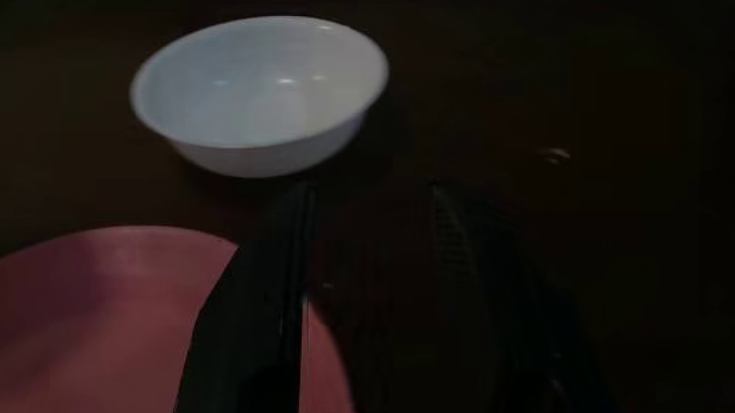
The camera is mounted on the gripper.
**The white bowl — how wide is it in reality? No need to be exact. Answer in a sentence.**
The real width of the white bowl is roughly 6 in.

